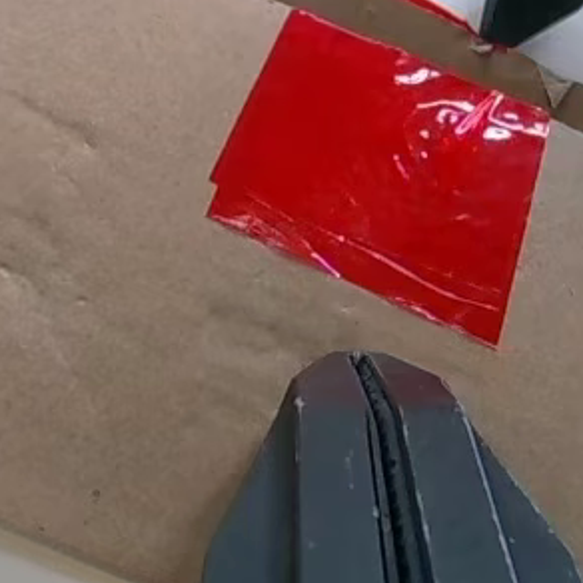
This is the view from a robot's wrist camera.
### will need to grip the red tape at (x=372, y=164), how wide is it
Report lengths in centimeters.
Approximately 4.5 centimeters

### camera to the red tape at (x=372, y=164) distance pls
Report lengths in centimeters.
Approximately 11.8 centimeters

